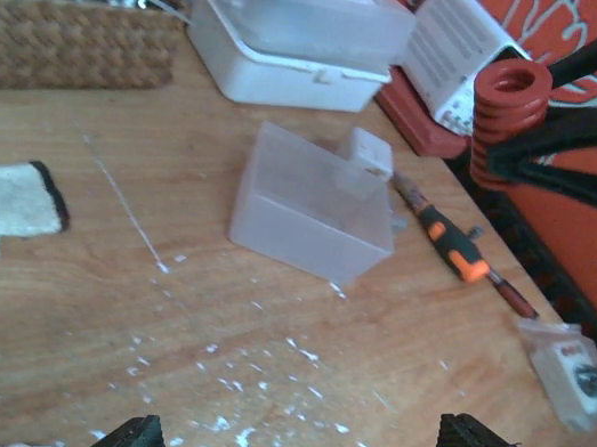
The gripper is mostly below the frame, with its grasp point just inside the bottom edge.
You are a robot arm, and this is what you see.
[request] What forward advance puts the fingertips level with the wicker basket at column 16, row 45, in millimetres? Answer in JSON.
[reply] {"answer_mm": 325}
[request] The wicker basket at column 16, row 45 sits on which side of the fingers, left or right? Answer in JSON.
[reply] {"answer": "left"}
